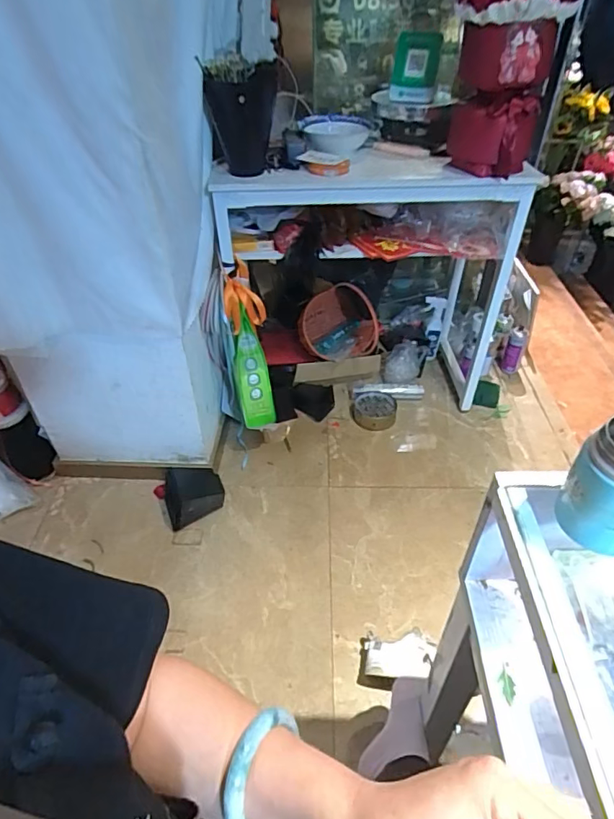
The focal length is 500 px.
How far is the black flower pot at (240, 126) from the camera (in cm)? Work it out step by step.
Edge pixels: (254, 64), (254, 177)
Physical span ≈ 26.3 cm
Span in pixels = 177 - 64 = 113 px
Distance from the camera = focal length · physical span / span in pixels = 500 · 26.3 / 113 = 116.4 cm
